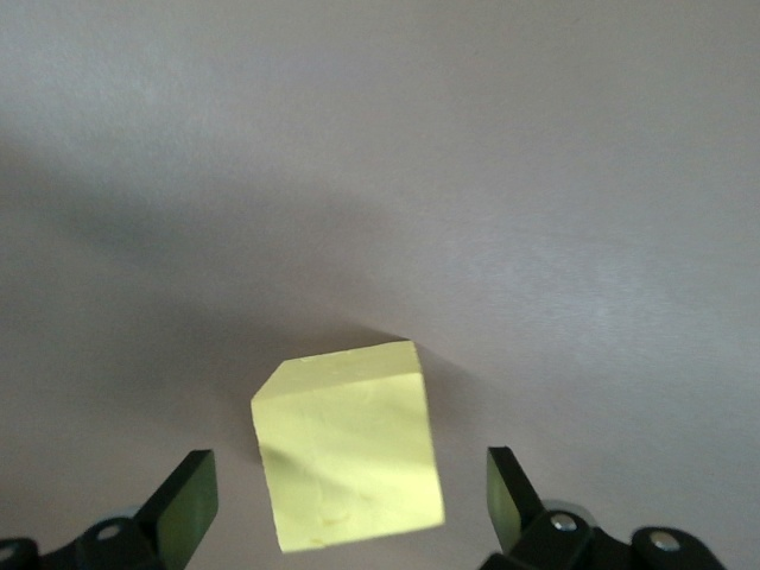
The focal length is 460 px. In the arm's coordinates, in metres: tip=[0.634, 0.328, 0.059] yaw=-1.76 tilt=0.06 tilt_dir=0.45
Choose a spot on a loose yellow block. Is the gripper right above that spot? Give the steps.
Loose yellow block: pixel (350, 441)
Spot straight below the gripper: (352, 453)
Gap right in the picture ≈ -0.001 m
Gap up in the picture ≈ 0.005 m
Picture right, in the arm's axes = (cos(yaw), sin(yaw)) = (cos(-1.76), sin(-1.76)) = (-0.188, -0.982)
Picture up, in the arm's axes = (-sin(yaw), cos(yaw)) = (0.982, -0.188)
Move = gap right × picture right + gap up × picture up = -0.001 × (-0.188, -0.982) + 0.005 × (0.982, -0.188) = (0.005, 0.000) m
Target = tip + move = (0.634, 0.328) + (0.005, 0.000) = (0.639, 0.328) m
Distance to move = √(0.005² + 0.000²) = 0.005 m
Lined up (within 0.02 m)? 0.005 < 0.02, so yes
